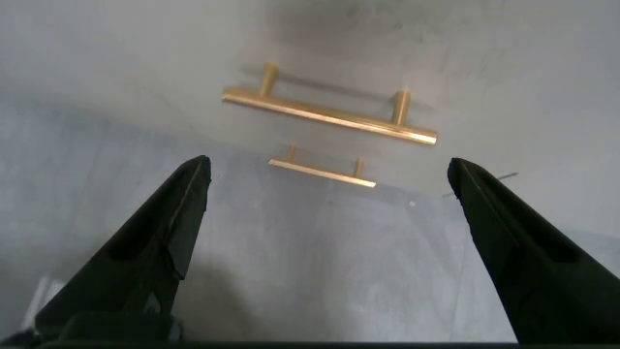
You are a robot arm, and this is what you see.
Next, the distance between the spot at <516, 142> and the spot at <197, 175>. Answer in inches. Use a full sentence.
The real-world distance between the spot at <516, 142> and the spot at <197, 175> is approximately 9.7 inches.
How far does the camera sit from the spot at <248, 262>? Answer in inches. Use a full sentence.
The estimated depth of the spot at <248, 262> from the camera is 25.5 inches.
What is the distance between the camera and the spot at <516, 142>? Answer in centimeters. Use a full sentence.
From the lens, the spot at <516, 142> is about 25.2 centimeters away.
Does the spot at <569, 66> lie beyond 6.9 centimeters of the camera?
yes
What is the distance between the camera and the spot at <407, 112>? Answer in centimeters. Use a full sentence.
Measured from the camera, the spot at <407, 112> is 25.0 centimeters away.
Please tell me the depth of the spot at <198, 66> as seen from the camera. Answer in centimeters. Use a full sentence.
The camera is separated from the spot at <198, 66> by 26.9 centimeters.
